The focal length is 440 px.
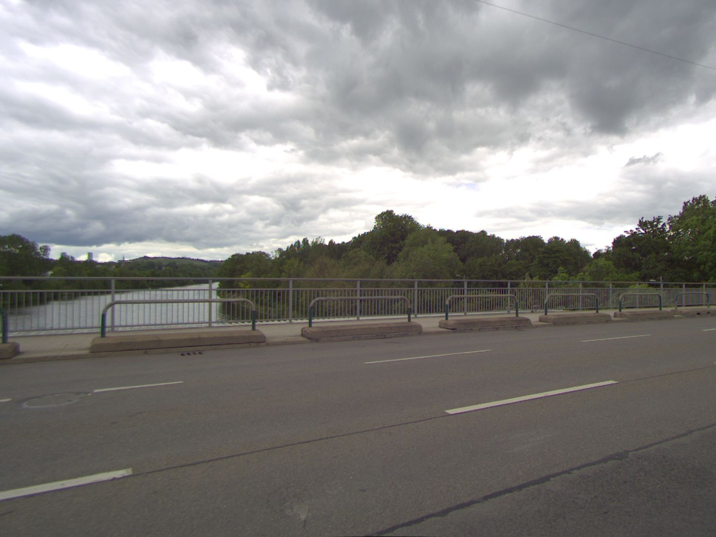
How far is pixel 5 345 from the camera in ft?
26.5

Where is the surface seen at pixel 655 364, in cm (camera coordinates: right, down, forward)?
(470, 146, 663)

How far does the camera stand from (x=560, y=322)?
13.7m

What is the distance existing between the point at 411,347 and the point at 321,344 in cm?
186

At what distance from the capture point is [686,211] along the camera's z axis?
6408 cm

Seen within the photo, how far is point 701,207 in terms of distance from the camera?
58.4 m

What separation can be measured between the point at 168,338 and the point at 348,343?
3639 millimetres

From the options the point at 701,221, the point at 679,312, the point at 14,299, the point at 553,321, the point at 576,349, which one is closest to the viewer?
the point at 576,349

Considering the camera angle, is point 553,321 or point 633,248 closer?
point 553,321

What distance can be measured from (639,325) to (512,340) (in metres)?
6.09

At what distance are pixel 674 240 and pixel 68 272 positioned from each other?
70.3 metres

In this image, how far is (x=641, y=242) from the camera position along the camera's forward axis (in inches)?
2490

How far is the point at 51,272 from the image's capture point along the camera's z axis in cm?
1081

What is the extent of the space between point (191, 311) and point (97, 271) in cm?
237

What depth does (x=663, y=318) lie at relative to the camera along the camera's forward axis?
15.3m

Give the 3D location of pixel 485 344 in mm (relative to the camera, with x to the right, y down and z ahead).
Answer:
(2682, 1539, 9045)

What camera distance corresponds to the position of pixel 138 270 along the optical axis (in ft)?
38.0

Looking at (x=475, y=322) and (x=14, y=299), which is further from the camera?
(x=475, y=322)

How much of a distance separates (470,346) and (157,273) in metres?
8.24

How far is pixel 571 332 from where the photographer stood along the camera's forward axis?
1103cm

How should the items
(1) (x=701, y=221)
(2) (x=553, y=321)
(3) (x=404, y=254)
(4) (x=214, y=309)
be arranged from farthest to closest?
(3) (x=404, y=254) → (1) (x=701, y=221) → (2) (x=553, y=321) → (4) (x=214, y=309)

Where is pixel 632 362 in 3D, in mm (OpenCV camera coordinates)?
(4523, 1486, 6948)

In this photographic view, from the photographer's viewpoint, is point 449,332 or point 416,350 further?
point 449,332
